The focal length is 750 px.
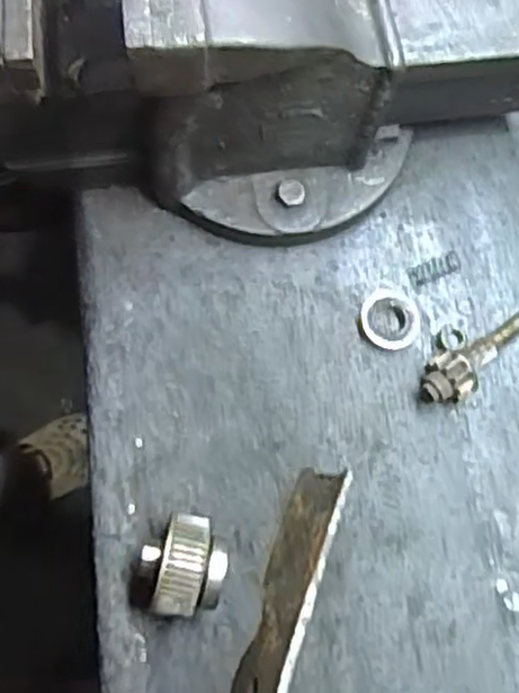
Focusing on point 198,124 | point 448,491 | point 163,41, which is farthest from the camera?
point 448,491

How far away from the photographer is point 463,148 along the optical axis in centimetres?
68.5

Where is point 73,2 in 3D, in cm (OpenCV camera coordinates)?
(-14.4, -26.3, 53.9)

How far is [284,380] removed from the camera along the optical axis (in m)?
0.634

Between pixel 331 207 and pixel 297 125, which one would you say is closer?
pixel 297 125

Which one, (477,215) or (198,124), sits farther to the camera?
(477,215)

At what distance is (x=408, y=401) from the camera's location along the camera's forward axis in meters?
0.633

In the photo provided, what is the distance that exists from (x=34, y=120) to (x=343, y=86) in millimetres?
224

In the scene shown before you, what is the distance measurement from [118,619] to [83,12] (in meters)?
0.442

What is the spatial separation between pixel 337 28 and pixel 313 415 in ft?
1.000

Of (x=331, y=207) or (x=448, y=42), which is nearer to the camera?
(x=448, y=42)

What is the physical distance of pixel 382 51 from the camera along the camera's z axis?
0.496 m

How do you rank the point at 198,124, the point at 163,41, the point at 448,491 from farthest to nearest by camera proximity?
the point at 448,491, the point at 198,124, the point at 163,41

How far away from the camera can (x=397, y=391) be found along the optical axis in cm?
63.4

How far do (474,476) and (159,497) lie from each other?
0.245m

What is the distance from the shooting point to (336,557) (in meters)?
0.606

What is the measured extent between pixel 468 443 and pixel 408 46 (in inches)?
12.42

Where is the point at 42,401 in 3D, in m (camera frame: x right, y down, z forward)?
(-0.399, 0.090, 1.436)

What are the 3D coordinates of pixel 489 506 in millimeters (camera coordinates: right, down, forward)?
(176, 116, 619)

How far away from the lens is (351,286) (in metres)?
0.654

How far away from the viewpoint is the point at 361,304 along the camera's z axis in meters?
0.650

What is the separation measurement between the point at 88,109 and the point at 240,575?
0.360m

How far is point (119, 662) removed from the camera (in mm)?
587
